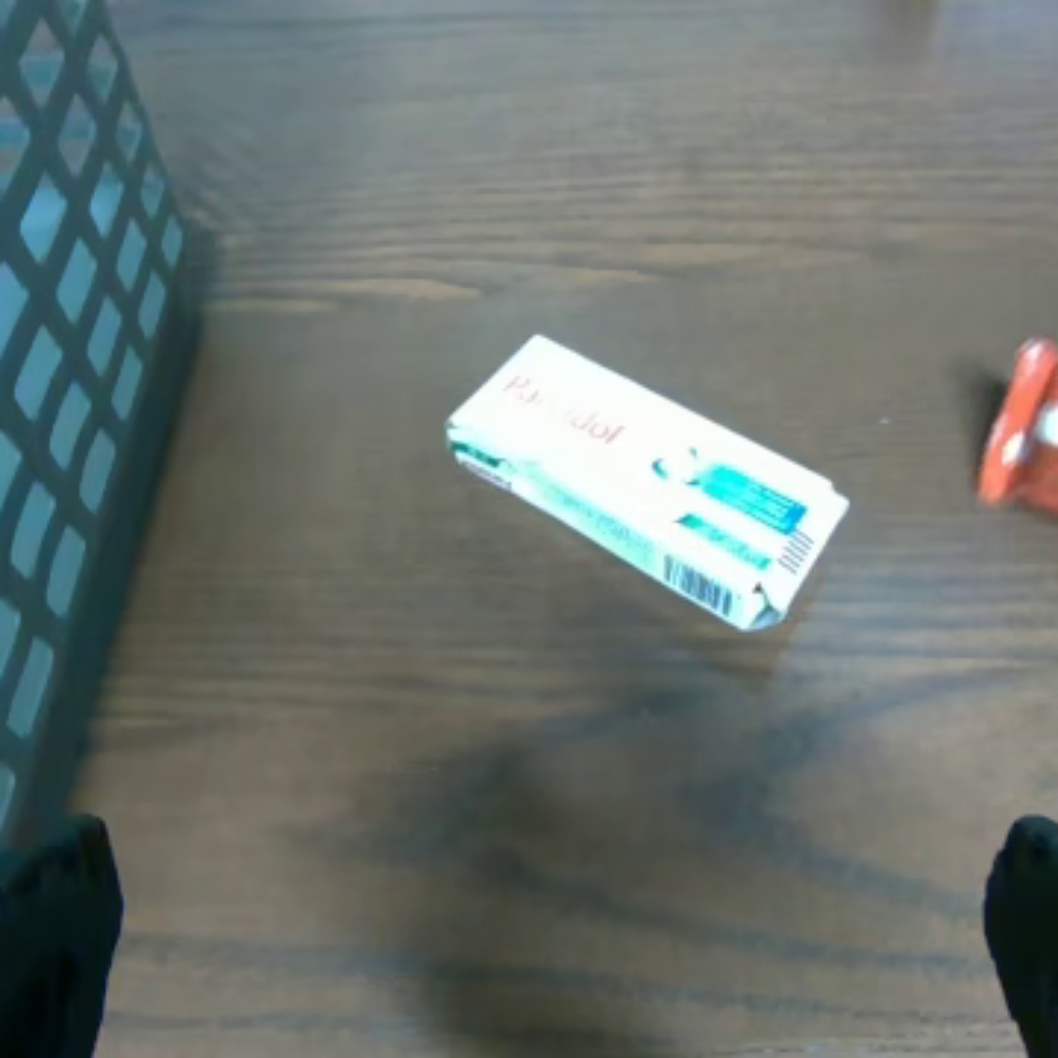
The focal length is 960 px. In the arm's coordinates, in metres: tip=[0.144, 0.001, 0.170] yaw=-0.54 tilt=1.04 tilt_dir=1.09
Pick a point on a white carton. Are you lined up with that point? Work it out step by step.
White carton: at (709, 512)
Spot straight below the gripper: (606, 1046)
Offset right in the picture ≈ 0.035 m
Offset up in the picture ≈ 0.147 m
Picture right, in the arm's axes = (cos(yaw), sin(yaw)) = (cos(-0.54), sin(-0.54)) = (0.858, -0.514)
Picture up, in the arm's axes = (-sin(yaw), cos(yaw)) = (0.514, 0.858)
Move = offset right · picture right + offset up · picture up = 0.035 · (0.858, -0.514) + 0.147 · (0.514, 0.858) = (0.106, 0.108) m
Goal = tip + move = (0.144, 0.001) + (0.106, 0.108) = (0.250, 0.109) m
Length of the move = √(0.106² + 0.108²) = 0.151 m
Lined up (within 0.02 m)? 0.151 ≥ 0.02, so no
